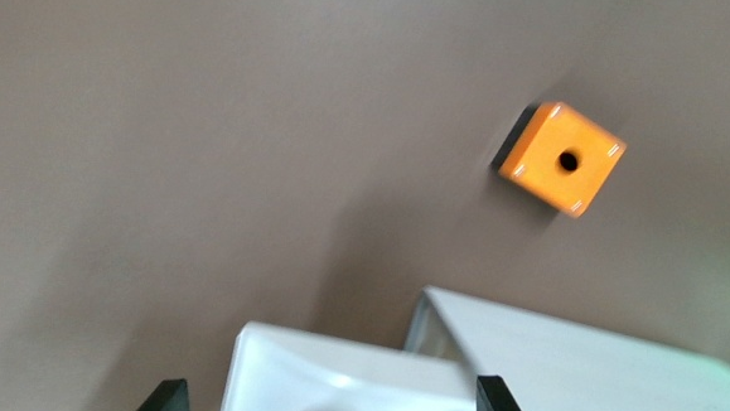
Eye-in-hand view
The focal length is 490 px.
A grasp on the orange box requires a jaw opening of about 85 millimeters.
